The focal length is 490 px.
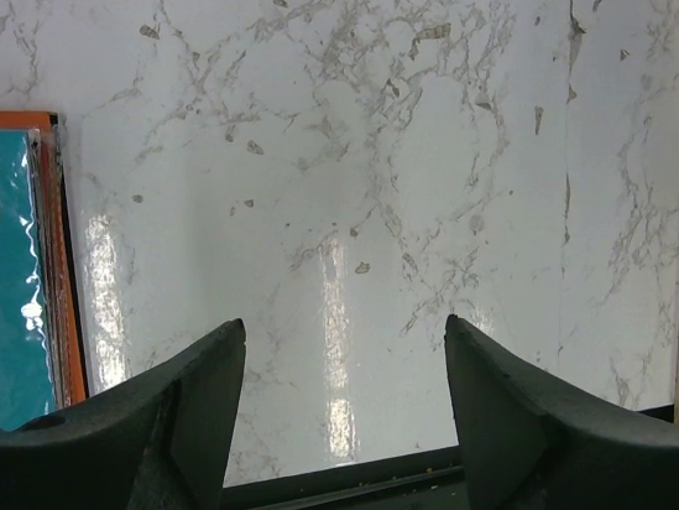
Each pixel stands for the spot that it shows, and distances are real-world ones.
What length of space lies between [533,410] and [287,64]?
273mm

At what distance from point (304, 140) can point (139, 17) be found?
0.374 ft

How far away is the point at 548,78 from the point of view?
1.185 ft

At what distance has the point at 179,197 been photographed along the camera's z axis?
0.951 feet

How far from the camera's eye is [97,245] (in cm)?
27.8

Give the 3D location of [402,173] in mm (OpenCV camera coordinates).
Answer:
(43, -55, 332)

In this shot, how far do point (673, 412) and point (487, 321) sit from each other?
22.9 cm

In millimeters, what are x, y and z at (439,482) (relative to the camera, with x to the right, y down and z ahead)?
(76, 172, 360)

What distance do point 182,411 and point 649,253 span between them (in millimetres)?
431

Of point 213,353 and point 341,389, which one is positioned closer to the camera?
point 213,353

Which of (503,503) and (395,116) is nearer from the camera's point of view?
(503,503)

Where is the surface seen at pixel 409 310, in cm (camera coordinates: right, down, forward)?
(5.0, 3.9, 34.1)

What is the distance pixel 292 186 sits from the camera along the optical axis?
0.310 meters

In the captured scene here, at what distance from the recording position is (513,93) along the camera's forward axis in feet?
1.159

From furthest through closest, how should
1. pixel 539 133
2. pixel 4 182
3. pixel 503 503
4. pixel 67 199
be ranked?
pixel 539 133 > pixel 67 199 > pixel 4 182 > pixel 503 503

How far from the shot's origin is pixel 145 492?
77 mm

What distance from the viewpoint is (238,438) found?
0.311m

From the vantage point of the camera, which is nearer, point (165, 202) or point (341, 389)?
point (165, 202)

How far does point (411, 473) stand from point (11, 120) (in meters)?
0.333

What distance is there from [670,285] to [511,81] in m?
0.235

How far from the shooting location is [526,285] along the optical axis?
0.370 meters

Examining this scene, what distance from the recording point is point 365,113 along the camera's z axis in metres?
0.320

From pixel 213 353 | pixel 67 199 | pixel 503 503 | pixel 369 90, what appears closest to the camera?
pixel 503 503
